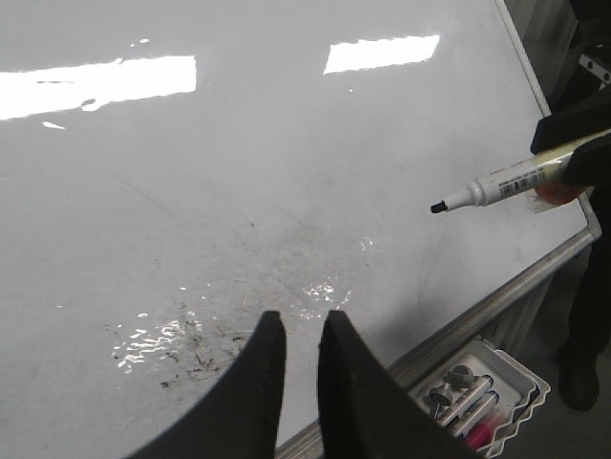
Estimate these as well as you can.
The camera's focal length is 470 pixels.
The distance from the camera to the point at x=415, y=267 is 14.8 in.
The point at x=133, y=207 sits 9.9 in from the camera.
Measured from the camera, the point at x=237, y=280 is 10.9 in away.
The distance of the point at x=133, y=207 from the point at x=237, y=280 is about 2.8 in.
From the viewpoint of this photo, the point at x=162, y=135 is 10.7 in away.
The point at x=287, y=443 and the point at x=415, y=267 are 6.6 in apart.
